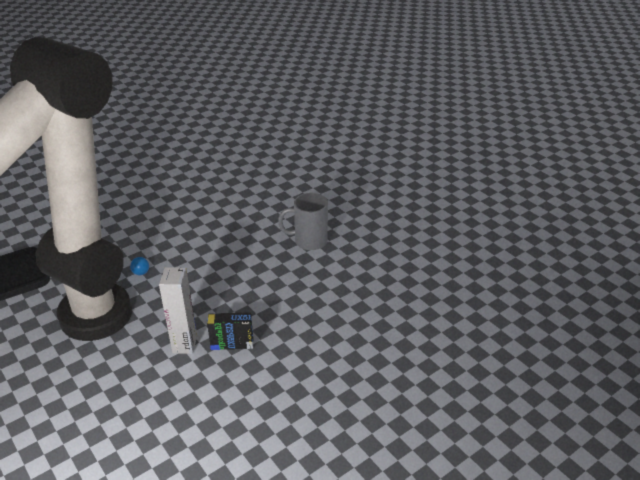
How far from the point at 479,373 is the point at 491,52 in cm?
148.3

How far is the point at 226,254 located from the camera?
60.89 inches

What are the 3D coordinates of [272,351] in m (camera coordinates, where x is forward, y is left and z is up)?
(1.318, 0.091, -0.213)

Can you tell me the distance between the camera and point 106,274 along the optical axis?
50.71 inches

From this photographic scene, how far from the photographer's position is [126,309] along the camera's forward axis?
4.474 ft

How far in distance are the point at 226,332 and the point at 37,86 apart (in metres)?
0.537

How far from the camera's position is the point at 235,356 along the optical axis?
1309 millimetres

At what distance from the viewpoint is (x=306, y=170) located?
5.964 ft

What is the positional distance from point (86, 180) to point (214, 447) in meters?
0.505

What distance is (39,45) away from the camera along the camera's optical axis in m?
1.094

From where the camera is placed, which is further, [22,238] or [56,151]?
[22,238]

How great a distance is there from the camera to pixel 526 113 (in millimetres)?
2061

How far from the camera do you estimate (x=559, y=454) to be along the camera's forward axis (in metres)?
1.138

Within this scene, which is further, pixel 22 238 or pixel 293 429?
pixel 22 238

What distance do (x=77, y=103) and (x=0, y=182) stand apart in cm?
81.4

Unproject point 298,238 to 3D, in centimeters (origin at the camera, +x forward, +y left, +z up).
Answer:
(155.4, 4.9, 0.3)
